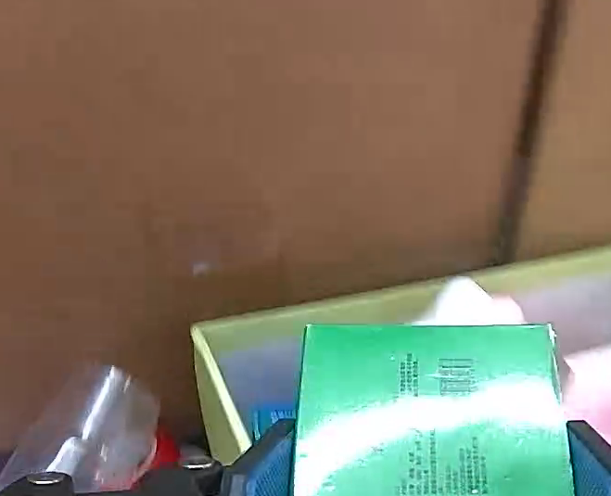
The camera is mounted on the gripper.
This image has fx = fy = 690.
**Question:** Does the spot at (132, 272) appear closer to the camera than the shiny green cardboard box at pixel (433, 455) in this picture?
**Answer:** no

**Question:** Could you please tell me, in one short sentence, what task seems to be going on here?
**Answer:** A gripper seems to be moving a shiny green box into or out of an open container.

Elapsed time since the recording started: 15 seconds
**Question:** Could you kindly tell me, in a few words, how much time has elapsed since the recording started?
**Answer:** 15 seconds

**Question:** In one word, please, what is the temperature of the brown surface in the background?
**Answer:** Unknown

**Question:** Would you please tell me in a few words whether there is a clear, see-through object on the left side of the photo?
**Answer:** Yes, there is.

